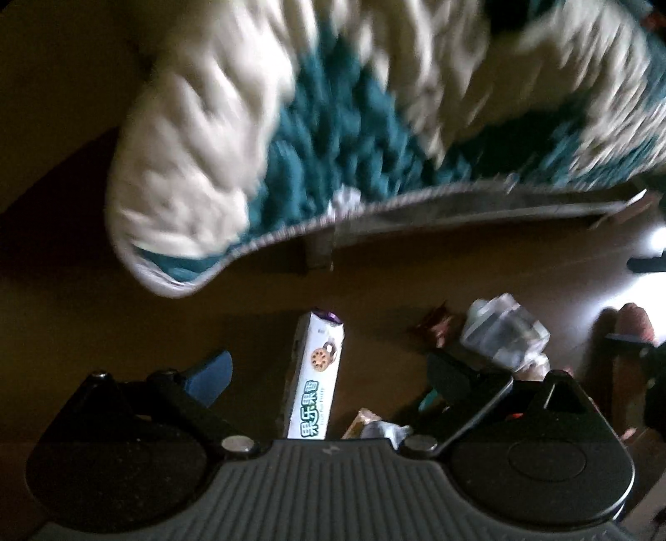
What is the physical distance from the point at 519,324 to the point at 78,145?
0.801 m

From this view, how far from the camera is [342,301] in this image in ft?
1.229

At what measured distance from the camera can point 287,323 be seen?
0.366m

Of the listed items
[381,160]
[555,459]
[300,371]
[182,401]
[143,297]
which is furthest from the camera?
[143,297]

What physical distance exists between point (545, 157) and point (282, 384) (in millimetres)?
343

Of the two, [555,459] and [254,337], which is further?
[254,337]

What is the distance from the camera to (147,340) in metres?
0.354

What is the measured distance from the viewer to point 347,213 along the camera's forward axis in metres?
0.188

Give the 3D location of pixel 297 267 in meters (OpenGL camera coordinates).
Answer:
(-0.036, 0.010, -0.383)

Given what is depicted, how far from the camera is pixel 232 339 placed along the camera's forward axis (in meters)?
0.359

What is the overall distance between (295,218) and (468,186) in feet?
0.412

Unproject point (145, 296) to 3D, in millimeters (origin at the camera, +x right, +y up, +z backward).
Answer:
(-242, -28, -368)

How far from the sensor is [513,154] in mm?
163

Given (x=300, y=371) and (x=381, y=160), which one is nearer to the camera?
(x=381, y=160)

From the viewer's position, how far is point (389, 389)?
1.150 ft

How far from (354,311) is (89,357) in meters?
0.381

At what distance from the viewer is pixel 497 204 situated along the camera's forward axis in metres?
0.303
